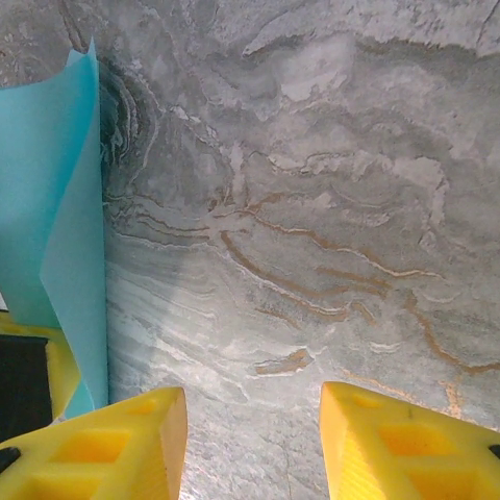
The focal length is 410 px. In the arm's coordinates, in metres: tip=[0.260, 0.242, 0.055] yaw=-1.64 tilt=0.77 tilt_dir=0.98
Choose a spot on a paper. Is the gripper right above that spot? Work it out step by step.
Paper: at (20, 148)
Spot straight below the gripper: (336, 356)
Offset right in the image ≈ -0.109 m
Offset up in the image ≈ 0.071 m
Image right, in the arm's axes = (cos(yaw), sin(yaw)) = (cos(-1.64), sin(-1.64)) = (-0.069, -0.998)
Image up, in the arm's axes = (-sin(yaw), cos(yaw)) = (0.998, -0.069)
Move = offset right × image right + offset up × image up = -0.109 × (-0.069, -0.998) + 0.071 × (0.998, -0.069) = (0.078, 0.104) m
Goal = tip + move = (0.260, 0.242) + (0.078, 0.104) = (0.338, 0.346) m
Length of the move = √(0.078² + 0.104²) = 0.130 m
Lined up (within 0.02 m)? 0.130 ≥ 0.02, so no
